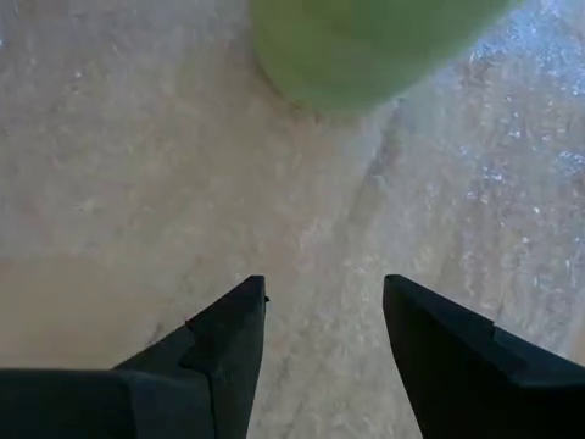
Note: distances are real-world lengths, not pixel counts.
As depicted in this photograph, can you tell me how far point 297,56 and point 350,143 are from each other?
46 millimetres

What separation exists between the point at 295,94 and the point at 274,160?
0.028m

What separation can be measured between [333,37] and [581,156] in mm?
167

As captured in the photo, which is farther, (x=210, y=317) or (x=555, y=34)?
(x=555, y=34)

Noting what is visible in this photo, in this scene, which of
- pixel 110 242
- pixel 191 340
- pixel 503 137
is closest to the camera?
pixel 191 340

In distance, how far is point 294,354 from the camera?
0.145 m

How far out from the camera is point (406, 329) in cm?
7.6

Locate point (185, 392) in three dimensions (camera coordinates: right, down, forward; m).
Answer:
(-0.011, 0.018, 0.041)

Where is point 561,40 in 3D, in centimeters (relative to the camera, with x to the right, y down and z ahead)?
(14.5, -9.7, 21.9)

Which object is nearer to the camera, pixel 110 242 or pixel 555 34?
pixel 110 242

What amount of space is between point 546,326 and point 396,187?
0.316 ft

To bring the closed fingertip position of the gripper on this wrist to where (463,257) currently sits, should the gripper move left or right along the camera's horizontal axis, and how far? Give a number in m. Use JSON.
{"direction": "right", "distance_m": 0.070}

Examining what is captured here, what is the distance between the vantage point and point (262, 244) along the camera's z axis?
0.149 metres

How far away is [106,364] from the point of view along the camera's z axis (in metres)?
0.126

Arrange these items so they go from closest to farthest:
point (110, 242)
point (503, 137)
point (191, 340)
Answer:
point (191, 340) → point (110, 242) → point (503, 137)

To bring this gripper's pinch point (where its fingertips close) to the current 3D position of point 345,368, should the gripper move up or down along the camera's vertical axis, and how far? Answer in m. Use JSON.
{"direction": "down", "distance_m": 0.037}

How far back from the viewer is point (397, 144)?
17.6cm

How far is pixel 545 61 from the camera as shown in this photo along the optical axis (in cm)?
21.3

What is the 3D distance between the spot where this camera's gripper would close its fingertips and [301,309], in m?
0.042

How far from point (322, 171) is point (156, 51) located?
3.13 inches

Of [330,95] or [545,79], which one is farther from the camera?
[545,79]

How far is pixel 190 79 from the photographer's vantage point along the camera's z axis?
0.498 feet

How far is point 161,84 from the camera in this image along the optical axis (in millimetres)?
148

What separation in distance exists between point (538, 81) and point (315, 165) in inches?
5.40

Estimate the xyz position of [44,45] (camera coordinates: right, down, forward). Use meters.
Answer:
(-0.089, -0.062, 0.137)

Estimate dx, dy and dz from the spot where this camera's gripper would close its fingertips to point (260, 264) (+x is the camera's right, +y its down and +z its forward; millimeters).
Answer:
(-18, -3, 38)

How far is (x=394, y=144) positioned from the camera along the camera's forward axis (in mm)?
176
